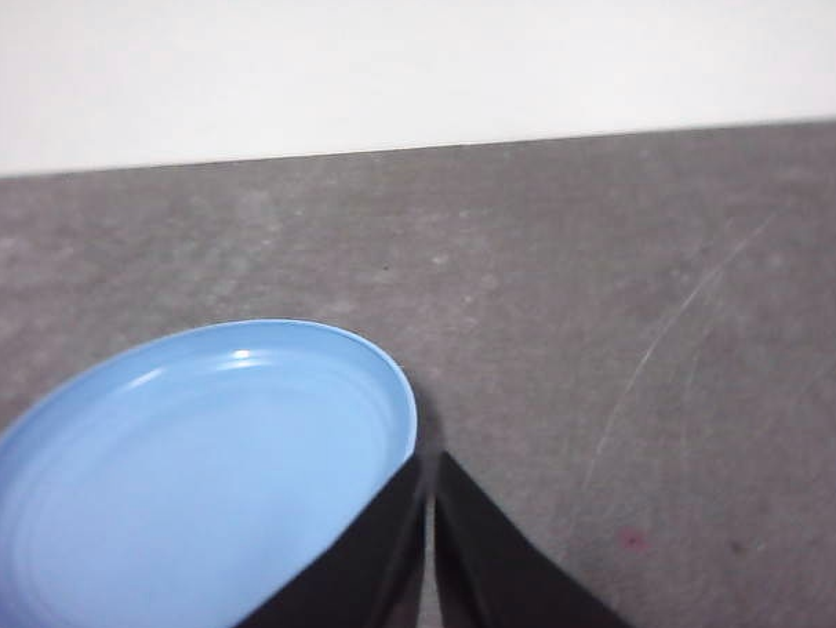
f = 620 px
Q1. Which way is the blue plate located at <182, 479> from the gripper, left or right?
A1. Pretty sure it's left.

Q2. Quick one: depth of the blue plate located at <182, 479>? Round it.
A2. Approximately 12 in.

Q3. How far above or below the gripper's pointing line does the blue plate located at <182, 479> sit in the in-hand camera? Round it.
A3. Approximately 4 in down.

